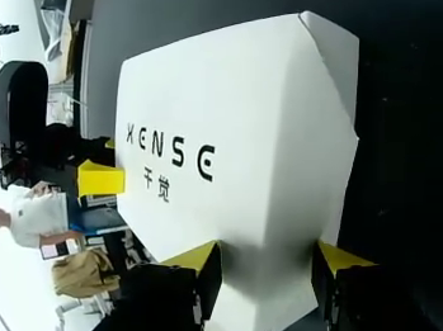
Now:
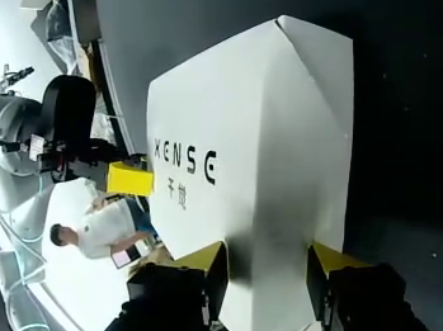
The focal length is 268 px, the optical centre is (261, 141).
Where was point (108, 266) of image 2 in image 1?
[35, 256]
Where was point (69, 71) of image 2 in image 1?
[49, 47]
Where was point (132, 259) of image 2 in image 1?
[60, 254]
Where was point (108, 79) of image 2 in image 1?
[84, 62]
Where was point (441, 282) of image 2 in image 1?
hidden
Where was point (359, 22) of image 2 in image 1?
[360, 21]
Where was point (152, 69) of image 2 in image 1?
[131, 52]
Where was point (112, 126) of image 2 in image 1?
[73, 111]
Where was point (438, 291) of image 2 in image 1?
hidden
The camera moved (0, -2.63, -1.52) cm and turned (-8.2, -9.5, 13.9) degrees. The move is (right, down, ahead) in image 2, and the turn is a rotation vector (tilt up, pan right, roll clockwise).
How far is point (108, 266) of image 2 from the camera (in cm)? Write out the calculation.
Match in image 1: (35, 256)
Lens distortion: too large to triangulate
Estimated depth ~ 259.1 cm
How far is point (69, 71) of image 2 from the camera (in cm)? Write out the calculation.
Match in image 1: (49, 47)
Lens distortion: too large to triangulate
Estimated depth ~ 232.1 cm
